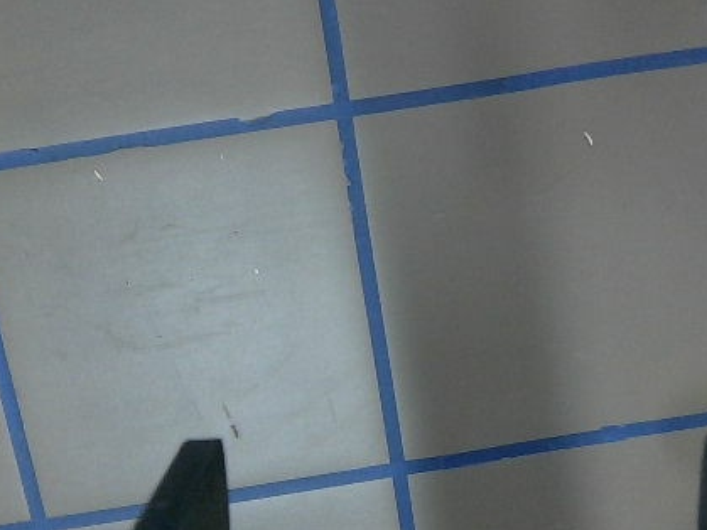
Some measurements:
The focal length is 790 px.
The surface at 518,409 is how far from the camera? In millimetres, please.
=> roughly 524 millimetres
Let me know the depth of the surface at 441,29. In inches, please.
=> roughly 19.0 inches
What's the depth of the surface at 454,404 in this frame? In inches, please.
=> roughly 20.6 inches
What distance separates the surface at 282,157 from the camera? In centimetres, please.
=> roughly 49.8 centimetres
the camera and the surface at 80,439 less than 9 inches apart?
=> no
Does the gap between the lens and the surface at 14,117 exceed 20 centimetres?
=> yes
